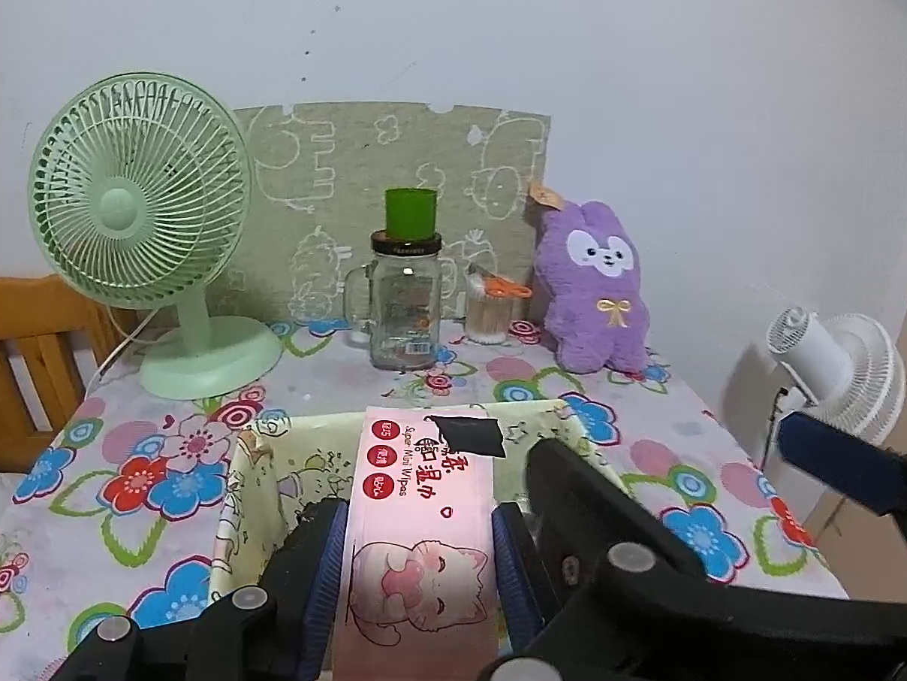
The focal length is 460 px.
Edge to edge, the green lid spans 47 mm.
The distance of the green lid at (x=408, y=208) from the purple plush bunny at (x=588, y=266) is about 218 mm.
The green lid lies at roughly 415 mm from the camera.
